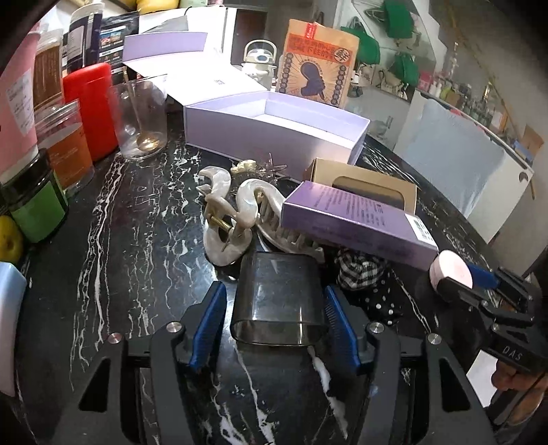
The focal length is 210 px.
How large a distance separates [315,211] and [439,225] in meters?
0.233

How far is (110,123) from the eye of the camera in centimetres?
21.0

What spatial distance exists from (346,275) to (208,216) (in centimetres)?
9.2

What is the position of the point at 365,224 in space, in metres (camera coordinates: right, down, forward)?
(0.046, -0.003, 0.097)

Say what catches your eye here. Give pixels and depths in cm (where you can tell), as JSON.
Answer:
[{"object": "purple carton", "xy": [356, 222], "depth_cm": 9.7}, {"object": "black marble table", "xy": [136, 239], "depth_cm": 14.4}, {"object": "smoky translucent case", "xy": [278, 297], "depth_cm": 9.2}, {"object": "kraft window box", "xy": [366, 181]}, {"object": "red canister", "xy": [90, 109]}, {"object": "spoon", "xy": [148, 142], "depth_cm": 22.0}]

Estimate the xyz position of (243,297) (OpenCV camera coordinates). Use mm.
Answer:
(-14, 30, 91)

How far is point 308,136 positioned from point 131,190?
0.191 metres

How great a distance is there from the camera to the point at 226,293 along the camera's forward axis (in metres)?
0.127

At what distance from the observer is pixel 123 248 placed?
13.6 centimetres

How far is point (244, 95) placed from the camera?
31.8cm

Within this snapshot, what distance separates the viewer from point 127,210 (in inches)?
6.47

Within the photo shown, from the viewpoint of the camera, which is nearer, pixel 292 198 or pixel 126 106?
pixel 292 198

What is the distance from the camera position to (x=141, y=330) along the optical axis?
0.098 meters

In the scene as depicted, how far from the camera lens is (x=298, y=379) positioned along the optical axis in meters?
0.094

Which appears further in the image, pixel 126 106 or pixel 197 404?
pixel 126 106

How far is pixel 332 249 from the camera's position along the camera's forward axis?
12.4 cm

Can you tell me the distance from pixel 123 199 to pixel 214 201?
0.416 ft

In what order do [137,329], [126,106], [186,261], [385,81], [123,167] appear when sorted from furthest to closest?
[385,81]
[123,167]
[126,106]
[186,261]
[137,329]
